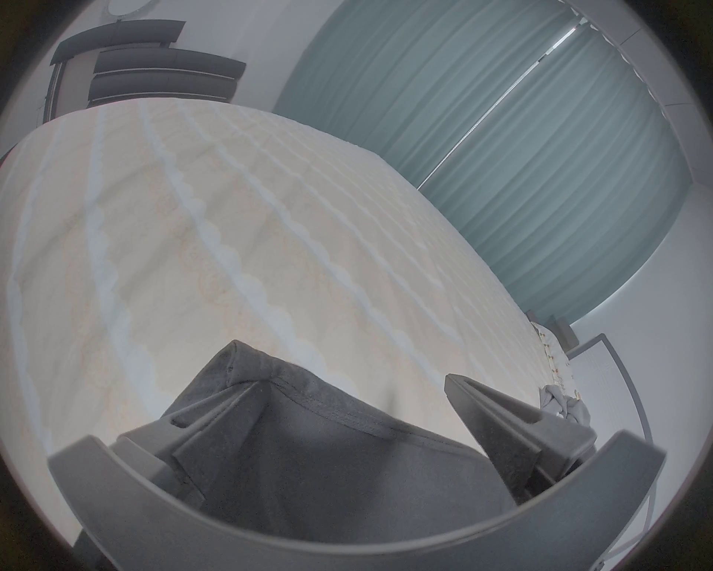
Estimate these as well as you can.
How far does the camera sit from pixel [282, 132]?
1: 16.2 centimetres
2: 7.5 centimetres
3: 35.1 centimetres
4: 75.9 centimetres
3
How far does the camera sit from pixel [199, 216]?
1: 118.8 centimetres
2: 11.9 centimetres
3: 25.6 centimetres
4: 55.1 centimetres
2
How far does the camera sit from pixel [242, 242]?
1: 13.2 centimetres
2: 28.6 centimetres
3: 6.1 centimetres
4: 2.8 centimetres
1
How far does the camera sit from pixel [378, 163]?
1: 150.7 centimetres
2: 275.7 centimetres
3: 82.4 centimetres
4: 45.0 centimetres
3
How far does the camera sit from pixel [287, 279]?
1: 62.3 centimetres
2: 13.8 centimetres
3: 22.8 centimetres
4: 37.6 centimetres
2
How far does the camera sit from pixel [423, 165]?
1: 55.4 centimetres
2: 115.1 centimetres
2
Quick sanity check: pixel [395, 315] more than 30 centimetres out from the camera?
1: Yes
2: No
2
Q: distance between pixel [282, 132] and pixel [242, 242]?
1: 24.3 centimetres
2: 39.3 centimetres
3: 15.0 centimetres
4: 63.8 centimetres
2
